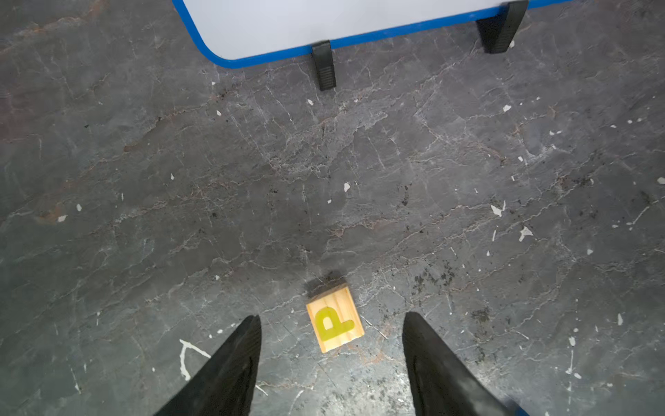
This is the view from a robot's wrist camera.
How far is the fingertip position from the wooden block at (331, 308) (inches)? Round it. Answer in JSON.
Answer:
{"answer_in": 2}
